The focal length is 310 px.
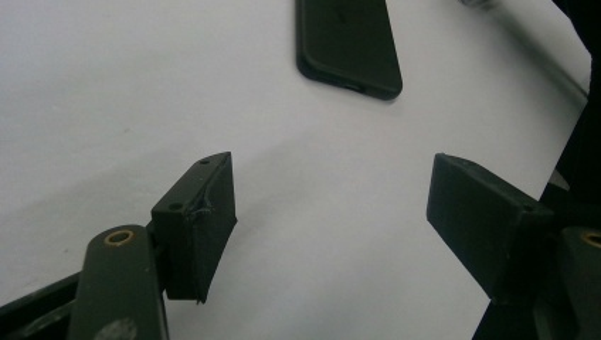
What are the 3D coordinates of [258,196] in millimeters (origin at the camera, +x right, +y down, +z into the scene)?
(-20, 13, 149)

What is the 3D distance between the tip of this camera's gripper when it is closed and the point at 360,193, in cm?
6.7

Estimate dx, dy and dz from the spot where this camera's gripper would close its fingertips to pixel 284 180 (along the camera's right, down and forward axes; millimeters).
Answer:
(-18, 3, 46)

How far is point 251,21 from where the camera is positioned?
0.633 ft

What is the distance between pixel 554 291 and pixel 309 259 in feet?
0.320

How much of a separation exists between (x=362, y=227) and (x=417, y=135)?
8.7 cm

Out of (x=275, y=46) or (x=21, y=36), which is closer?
(x=21, y=36)

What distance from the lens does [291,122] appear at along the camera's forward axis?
0.571 feet

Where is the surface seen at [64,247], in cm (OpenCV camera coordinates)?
(-8.6, 2.8, 11.1)

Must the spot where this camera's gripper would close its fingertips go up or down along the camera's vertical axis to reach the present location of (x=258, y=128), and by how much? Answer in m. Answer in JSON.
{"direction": "up", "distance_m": 0.024}

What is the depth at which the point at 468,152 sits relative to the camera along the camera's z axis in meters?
0.228

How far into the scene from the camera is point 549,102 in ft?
1.032

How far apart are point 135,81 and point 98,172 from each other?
1.91 inches

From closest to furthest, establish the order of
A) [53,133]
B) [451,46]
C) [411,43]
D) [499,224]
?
[499,224], [53,133], [411,43], [451,46]

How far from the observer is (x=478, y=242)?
8.0 cm

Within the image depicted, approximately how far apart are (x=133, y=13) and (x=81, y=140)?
0.079 m

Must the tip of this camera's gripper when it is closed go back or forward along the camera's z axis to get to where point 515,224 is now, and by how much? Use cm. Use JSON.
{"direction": "back", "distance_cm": 4.3}

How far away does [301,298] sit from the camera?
13.8 cm

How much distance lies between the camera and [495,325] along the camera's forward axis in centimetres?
18.7

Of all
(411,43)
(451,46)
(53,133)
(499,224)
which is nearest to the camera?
(499,224)

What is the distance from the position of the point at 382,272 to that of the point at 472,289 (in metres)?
0.064

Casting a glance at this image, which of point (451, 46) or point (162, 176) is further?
point (451, 46)

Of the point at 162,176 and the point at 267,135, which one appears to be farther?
the point at 267,135

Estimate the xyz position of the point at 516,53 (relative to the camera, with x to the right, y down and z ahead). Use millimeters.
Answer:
(234, -127, 330)

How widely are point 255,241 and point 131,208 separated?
53mm

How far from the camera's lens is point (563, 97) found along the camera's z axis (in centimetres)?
33.2

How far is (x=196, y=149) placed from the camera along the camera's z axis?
0.477 feet
